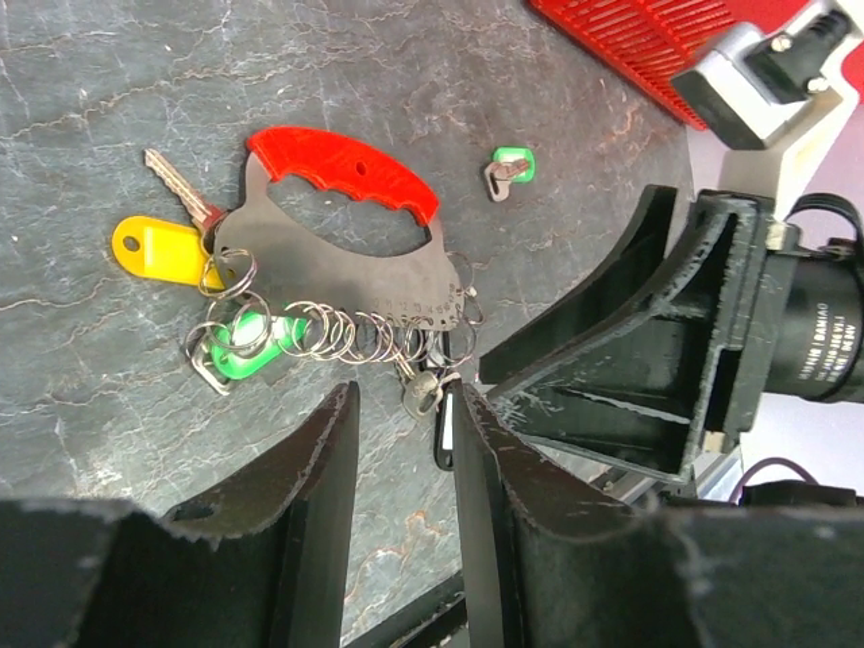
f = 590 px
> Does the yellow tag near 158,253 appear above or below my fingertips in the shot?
above
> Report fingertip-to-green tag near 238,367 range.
around 9.8 cm
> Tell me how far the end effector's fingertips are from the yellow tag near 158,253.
around 11.2 cm
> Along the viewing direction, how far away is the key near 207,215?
around 21.9 cm
